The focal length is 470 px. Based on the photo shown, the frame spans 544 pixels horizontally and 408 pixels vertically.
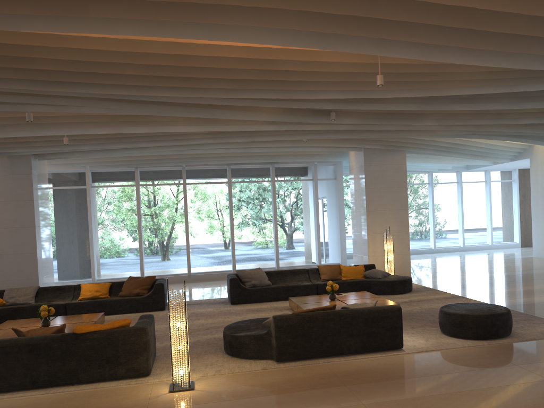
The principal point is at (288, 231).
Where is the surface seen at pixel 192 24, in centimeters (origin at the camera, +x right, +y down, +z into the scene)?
(-90, -195, 445)

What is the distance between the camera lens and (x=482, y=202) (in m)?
20.9

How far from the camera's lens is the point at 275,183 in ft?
49.5

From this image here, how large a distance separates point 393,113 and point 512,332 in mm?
4480

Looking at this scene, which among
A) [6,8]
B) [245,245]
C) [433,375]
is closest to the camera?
[6,8]

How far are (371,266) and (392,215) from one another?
2.40 m

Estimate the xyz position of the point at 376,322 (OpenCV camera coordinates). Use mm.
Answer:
(1116, 1153, 5932)

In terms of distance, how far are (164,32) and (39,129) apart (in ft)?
17.2

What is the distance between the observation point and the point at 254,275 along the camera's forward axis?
411 inches

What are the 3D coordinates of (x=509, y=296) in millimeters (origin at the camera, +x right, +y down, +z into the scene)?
(4446, 1308, 9483)

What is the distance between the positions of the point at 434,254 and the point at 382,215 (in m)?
7.53

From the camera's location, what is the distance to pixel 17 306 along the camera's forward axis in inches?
360

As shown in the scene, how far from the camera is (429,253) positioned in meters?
20.1

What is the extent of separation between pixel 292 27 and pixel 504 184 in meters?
19.1

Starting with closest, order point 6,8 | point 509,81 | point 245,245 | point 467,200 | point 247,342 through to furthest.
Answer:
point 6,8
point 247,342
point 509,81
point 245,245
point 467,200

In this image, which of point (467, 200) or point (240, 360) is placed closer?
point (240, 360)

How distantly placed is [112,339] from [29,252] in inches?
286

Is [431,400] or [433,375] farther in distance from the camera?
[433,375]

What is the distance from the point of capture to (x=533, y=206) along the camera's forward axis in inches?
654

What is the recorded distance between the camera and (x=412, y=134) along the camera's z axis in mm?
10453

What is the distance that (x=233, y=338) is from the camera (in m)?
6.02

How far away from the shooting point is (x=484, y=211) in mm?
20881
